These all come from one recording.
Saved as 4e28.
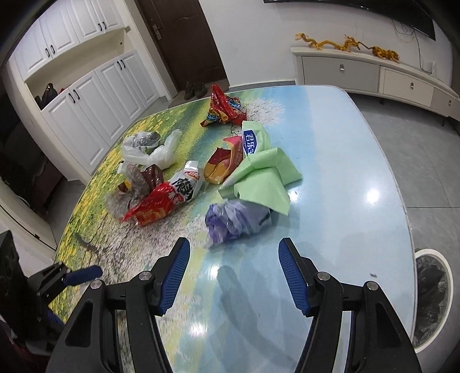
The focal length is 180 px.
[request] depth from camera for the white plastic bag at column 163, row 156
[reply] about 0.227 meters
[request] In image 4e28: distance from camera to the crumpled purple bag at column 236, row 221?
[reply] about 0.135 meters
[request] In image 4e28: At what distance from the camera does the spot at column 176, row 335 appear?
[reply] about 0.113 meters
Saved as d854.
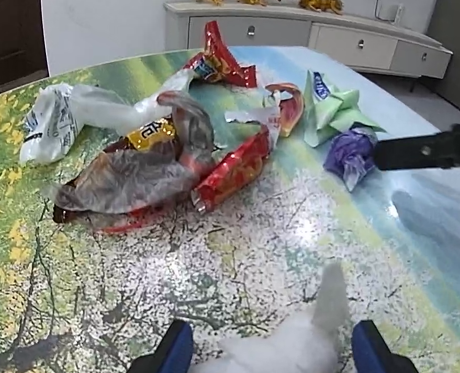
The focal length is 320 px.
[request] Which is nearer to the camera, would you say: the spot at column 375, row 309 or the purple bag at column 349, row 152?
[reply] the spot at column 375, row 309
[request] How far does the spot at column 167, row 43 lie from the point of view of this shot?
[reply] about 1.465 meters
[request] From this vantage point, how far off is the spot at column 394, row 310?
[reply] about 0.139 meters
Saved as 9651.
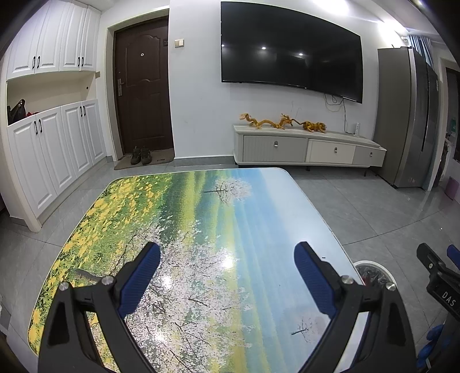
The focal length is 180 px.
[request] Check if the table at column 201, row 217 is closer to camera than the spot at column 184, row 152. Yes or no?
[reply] yes
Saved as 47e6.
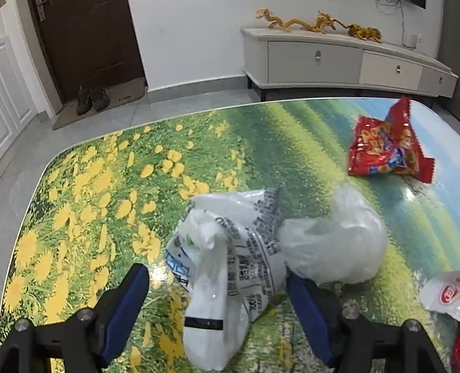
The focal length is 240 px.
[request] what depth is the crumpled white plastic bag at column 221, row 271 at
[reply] about 0.097 meters
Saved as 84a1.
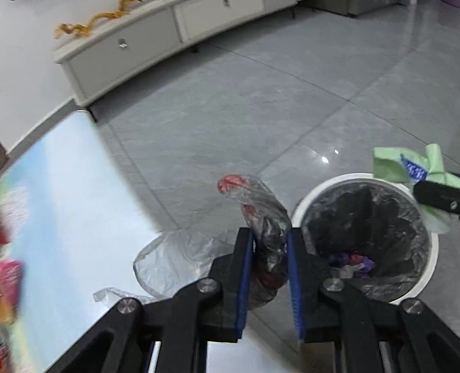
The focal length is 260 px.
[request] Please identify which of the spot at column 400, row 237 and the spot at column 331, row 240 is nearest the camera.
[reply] the spot at column 400, row 237
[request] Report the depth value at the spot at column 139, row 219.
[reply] about 0.221 meters
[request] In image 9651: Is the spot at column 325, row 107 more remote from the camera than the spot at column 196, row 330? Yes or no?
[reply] yes
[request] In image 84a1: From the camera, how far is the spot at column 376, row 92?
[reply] about 0.936 meters
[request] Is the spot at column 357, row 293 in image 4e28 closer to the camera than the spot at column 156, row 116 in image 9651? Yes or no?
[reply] yes
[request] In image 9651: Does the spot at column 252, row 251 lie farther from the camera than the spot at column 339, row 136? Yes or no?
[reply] no
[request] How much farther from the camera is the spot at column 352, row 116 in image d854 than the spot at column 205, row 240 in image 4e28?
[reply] 0.075 meters
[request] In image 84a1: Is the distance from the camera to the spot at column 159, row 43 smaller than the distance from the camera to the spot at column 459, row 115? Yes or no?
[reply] no
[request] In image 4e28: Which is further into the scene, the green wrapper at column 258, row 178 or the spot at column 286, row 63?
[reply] the spot at column 286, row 63
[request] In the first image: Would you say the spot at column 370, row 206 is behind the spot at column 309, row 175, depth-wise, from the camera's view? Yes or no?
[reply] no
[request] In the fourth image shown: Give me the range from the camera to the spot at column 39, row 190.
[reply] about 0.200 meters
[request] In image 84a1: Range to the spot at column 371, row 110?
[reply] about 0.874 meters
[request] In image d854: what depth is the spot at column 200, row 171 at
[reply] about 0.175 meters
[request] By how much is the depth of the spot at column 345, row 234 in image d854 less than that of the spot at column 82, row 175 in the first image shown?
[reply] 0.997 meters
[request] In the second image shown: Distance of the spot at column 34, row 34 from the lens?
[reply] about 1.611 meters
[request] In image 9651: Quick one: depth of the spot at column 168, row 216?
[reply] about 0.358 meters
